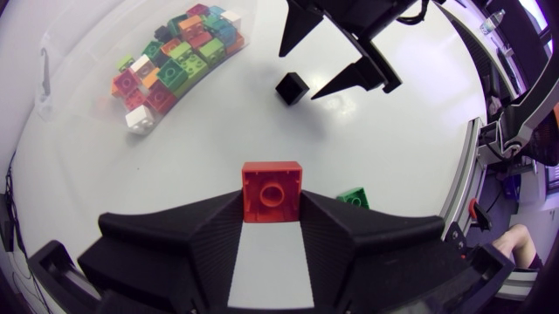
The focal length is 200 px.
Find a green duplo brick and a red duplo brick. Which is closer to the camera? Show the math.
Green duplo brick: at (171, 74), depth ≈ 20.0 cm
Red duplo brick: at (272, 178), depth ≈ 10.1 cm
Compare the depths: 10.1 < 20.0
Closer to the camera: red duplo brick
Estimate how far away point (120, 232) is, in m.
0.035
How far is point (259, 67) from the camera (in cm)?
28.0
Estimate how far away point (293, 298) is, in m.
0.205
